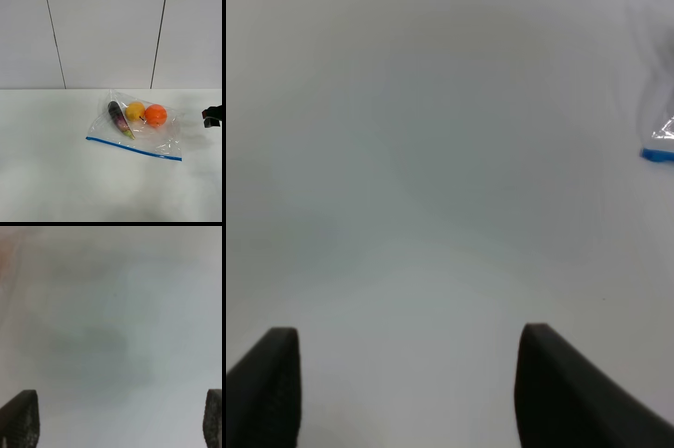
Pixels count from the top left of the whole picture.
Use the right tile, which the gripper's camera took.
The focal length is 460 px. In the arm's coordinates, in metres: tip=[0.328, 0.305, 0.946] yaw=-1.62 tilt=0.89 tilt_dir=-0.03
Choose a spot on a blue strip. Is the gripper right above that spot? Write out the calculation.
Blue strip: at (663, 155)
Going straight down, the gripper lands at: (399, 413)
Gap right in the image: about 0.173 m
Gap up in the image: about 0.156 m
Image right, in the arm's axes = (cos(yaw), sin(yaw)) = (cos(-1.62), sin(-1.62)) = (-0.049, -0.999)
Image up, in the arm's axes = (-sin(yaw), cos(yaw)) = (0.999, -0.049)
Move = gap right * image right + gap up * image up = 0.173 * (-0.049, -0.999) + 0.156 * (0.999, -0.049) = (0.147, -0.180) m
Goal = tip + move = (0.328, 0.305) + (0.147, -0.180) = (0.475, 0.125) m
Distance to move = sqrt(0.147^2 + (-0.180)^2) = 0.232 m
Lined up (within 0.02 m)? 0.232 >= 0.02, so no
